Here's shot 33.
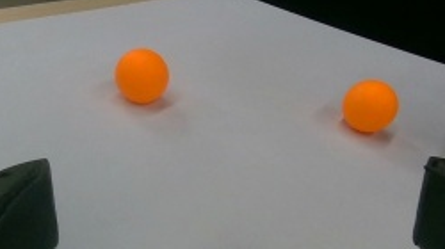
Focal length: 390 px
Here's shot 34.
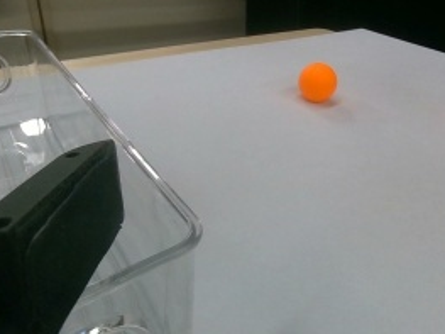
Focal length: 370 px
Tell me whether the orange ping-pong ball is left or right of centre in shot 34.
right

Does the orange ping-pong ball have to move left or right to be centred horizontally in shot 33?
left

